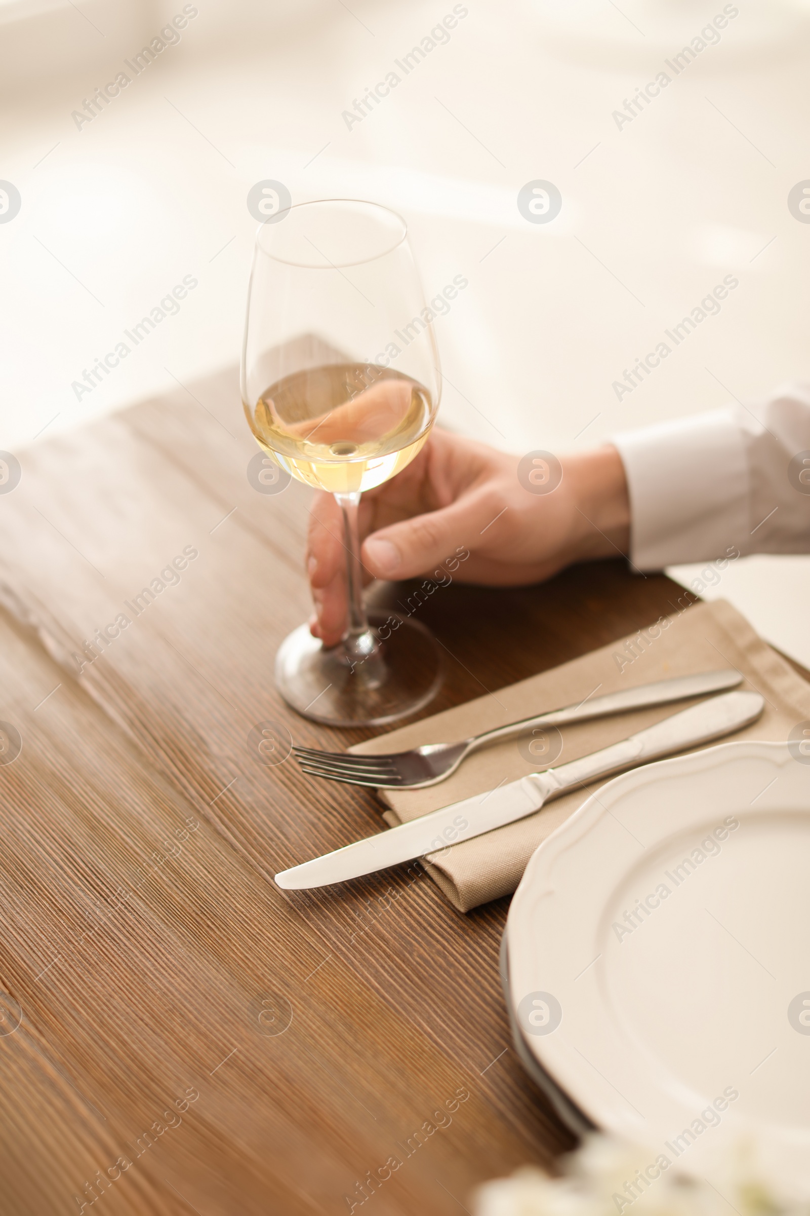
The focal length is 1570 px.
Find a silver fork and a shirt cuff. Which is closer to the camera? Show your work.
Silver fork: pixel (453, 754), depth ≈ 61.9 cm
Shirt cuff: pixel (685, 489), depth ≈ 74.8 cm
Depths: 61.9 < 74.8
Closer to the camera: silver fork
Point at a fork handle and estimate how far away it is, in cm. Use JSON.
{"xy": [617, 704], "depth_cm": 63.2}
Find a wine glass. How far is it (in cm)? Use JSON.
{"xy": [344, 426], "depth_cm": 60.7}
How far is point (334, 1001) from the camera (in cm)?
54.4
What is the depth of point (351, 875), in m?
0.575
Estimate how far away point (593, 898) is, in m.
0.534
